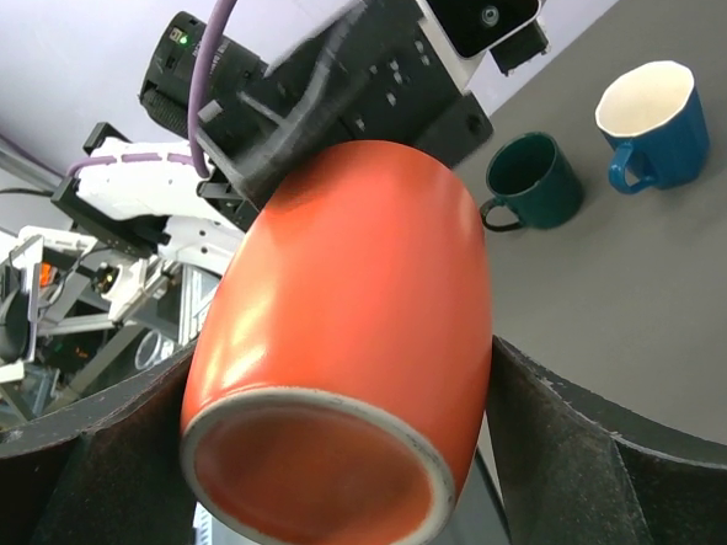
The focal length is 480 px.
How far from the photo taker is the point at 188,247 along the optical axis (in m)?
0.522

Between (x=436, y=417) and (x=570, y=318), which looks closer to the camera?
(x=436, y=417)

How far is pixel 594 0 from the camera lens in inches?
28.43

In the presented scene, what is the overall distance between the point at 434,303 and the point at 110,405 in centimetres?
6.7

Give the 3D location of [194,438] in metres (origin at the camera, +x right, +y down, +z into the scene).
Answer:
(-0.034, 0.033, 0.095)

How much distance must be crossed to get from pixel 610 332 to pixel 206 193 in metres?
0.404

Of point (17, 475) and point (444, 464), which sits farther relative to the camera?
point (444, 464)

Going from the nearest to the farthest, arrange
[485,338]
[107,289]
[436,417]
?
[436,417]
[485,338]
[107,289]

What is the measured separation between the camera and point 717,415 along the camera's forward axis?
39.0 cm

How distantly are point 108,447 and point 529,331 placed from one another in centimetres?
52.2

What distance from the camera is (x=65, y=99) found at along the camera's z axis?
2.228ft

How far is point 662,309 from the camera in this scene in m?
0.458

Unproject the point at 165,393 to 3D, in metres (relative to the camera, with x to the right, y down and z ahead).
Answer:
(-0.042, 0.026, 0.101)

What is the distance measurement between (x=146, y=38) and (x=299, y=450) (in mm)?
707

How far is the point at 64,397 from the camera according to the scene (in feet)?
11.286

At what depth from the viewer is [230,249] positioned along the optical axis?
532 mm

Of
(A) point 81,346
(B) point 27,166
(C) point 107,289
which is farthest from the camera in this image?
(A) point 81,346

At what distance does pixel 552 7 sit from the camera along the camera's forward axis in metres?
0.727

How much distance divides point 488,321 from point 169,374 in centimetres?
7.8

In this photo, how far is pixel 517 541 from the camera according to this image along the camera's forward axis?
112mm

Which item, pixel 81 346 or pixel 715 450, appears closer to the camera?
pixel 715 450

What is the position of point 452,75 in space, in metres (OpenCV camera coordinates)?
(0.037, -0.083, 0.204)

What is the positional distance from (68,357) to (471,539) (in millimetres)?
3472
